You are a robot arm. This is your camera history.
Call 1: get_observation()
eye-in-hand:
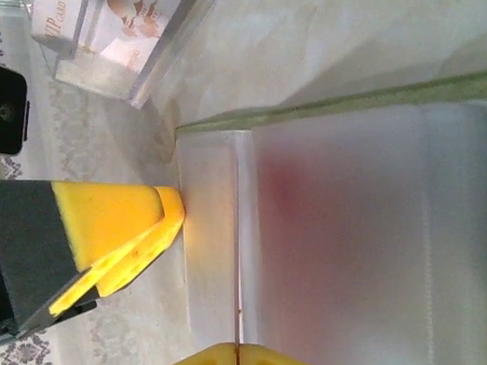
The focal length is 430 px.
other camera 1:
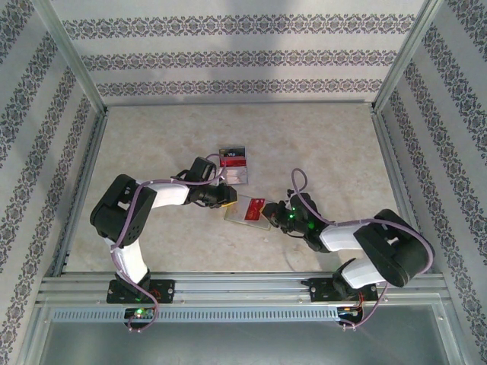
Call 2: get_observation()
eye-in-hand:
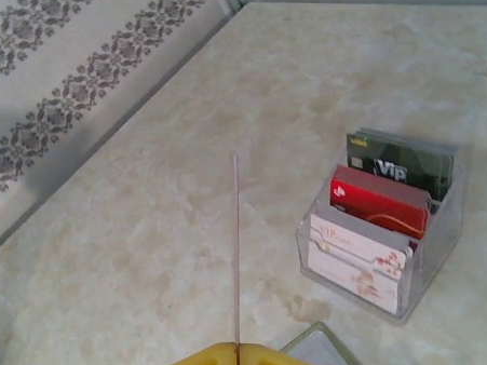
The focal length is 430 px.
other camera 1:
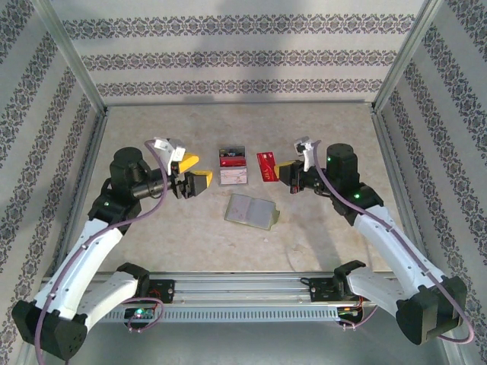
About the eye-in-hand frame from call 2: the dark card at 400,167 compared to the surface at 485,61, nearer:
The dark card at 400,167.
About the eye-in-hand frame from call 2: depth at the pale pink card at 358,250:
33.8 cm.
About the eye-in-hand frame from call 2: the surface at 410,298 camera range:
32.7 cm.
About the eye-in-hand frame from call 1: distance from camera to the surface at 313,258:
11.6 cm.
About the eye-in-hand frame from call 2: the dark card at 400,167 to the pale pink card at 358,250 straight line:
7.6 cm.
